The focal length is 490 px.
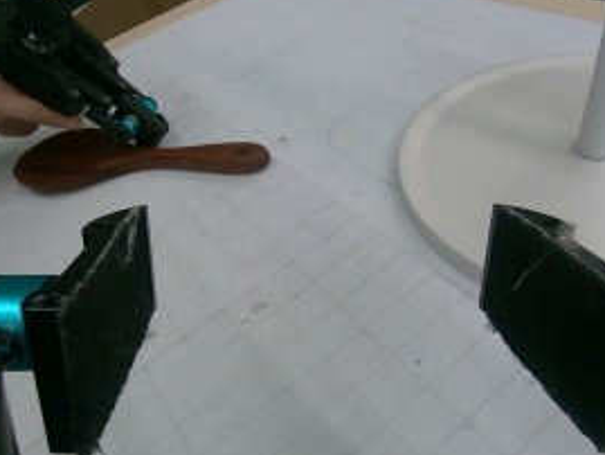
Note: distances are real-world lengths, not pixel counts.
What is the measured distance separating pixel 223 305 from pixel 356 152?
139 millimetres

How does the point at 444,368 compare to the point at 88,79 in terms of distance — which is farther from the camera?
the point at 88,79

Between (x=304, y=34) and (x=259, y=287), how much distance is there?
0.989ft

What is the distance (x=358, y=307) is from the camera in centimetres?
24.4

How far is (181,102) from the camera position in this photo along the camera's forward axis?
1.391 feet

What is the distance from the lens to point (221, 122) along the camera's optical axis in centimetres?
38.9

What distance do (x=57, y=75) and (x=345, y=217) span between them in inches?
8.49

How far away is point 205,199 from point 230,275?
0.241 feet

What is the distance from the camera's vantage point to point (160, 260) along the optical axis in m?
0.292

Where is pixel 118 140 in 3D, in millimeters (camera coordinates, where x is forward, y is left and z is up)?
(377, 147, 69)

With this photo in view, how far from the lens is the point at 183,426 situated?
0.712 feet

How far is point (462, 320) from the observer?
22.9cm

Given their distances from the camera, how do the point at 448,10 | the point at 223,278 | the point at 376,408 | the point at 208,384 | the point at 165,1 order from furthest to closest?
the point at 165,1, the point at 448,10, the point at 223,278, the point at 208,384, the point at 376,408

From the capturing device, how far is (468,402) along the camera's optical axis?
0.203 m

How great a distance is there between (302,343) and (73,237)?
18.6cm

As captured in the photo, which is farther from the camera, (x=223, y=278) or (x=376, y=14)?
(x=376, y=14)

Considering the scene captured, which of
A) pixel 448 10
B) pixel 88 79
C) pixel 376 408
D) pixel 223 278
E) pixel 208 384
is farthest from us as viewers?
pixel 448 10

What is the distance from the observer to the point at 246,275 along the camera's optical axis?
0.271m

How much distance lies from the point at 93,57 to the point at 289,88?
15.4 centimetres

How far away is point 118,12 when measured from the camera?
172.2 centimetres

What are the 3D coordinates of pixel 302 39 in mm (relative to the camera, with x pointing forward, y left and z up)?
(463, 1, 179)

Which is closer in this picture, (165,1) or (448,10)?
(448,10)

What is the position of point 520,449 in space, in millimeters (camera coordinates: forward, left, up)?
(188, -80, -82)
